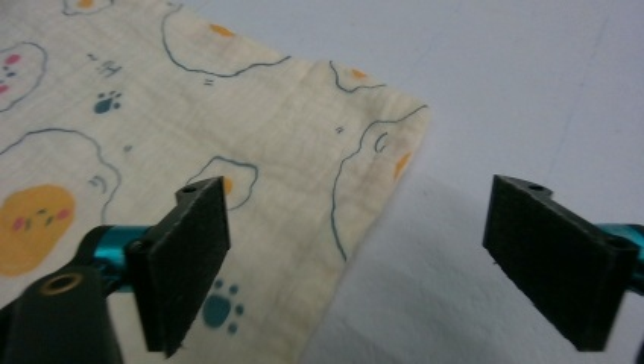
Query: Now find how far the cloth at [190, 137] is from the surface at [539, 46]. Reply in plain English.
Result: The distance is about 18.0 centimeters.
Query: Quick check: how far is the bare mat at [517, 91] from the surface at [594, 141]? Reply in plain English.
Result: It's about 3.8 centimeters.
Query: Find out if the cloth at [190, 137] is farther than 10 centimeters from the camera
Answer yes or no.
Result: Yes.
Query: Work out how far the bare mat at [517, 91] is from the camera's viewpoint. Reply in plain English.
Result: Roughly 15.4 centimeters from the viewpoint.
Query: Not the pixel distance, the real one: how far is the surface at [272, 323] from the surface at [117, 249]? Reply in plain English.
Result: That's roughly 5.9 centimeters.
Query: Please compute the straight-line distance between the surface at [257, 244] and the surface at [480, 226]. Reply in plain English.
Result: Estimated: 8.4 centimeters.
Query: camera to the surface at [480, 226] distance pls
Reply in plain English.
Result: Close to 12.3 centimeters.
